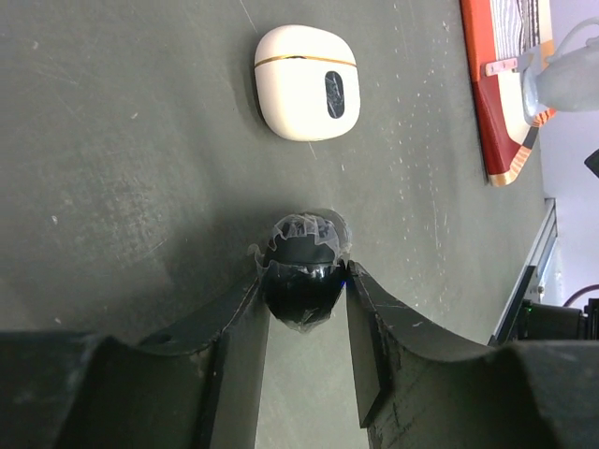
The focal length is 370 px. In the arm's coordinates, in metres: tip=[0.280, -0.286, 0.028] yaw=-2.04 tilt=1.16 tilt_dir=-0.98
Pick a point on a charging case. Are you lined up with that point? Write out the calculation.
Charging case: pixel (306, 72)
Where the gripper would land if lowered vertically: (278, 270)
Error right in the image ≈ -0.011 m, ignoring height (the point only appears right of the landing spot because of the viewpoint)
Error up in the image ≈ 0.076 m
Image right, in the arm's axes = (cos(yaw), sin(yaw)) = (cos(-2.04), sin(-2.04)) = (-0.452, -0.892)
Image up, in the arm's axes = (-sin(yaw), cos(yaw)) = (0.892, -0.452)
Move = error right × image right + error up × image up = -0.011 × (-0.452, -0.892) + 0.076 × (0.892, -0.452) = (0.073, -0.025) m
New position = tip + move = (0.280, -0.286) + (0.073, -0.025) = (0.353, -0.311) m
Length of the move = √(0.073² + (-0.025)²) = 0.077 m
Lined up (within 0.02 m)? 0.077 ≥ 0.02, so no
